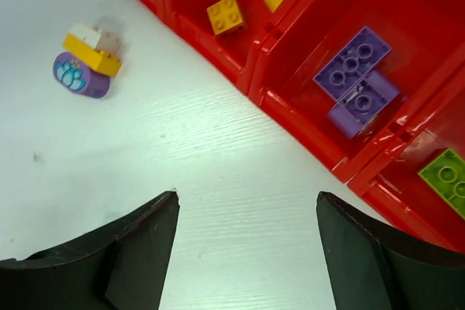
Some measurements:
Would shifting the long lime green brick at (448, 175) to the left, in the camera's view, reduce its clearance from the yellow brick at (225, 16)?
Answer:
Yes
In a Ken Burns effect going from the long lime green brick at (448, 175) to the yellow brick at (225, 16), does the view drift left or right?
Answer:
Left
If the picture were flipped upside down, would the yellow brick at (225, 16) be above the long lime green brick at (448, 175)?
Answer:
No
